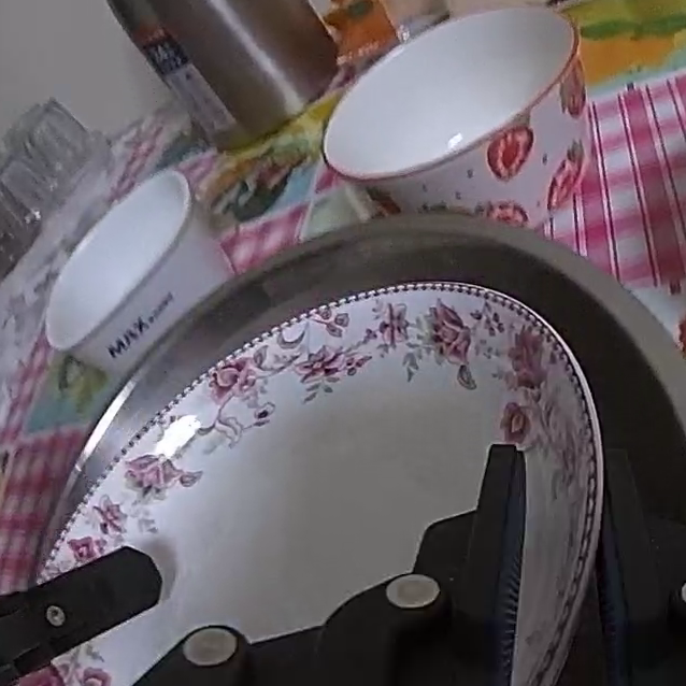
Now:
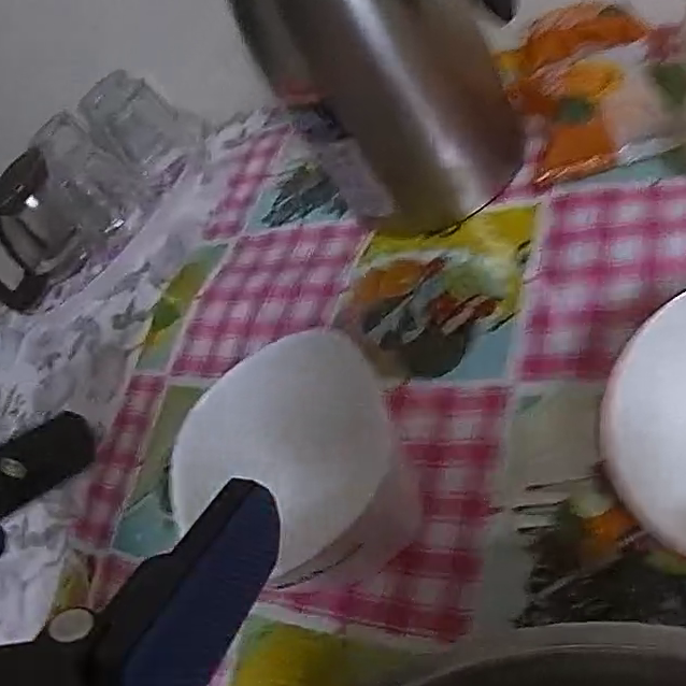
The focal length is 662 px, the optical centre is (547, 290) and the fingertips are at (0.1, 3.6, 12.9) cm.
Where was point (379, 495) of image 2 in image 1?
[177, 245]
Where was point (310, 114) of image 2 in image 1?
[159, 49]
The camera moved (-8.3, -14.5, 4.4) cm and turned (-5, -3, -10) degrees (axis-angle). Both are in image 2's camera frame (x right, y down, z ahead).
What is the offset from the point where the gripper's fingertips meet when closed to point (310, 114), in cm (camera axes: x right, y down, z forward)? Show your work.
Match in image 1: (159, 49)
Lens distortion: too large to triangulate
Depth ≈ 32.3 cm
Right of the camera ≈ -12.5 cm
Down from the camera ≈ -9.2 cm
Offset = (right, down, depth) − fingertips = (-12.5, -9.2, 32.3) − (0.1, 3.6, 12.9) = (-12.6, -12.8, 19.4) cm
Would the fingertips close on that exact spot? no
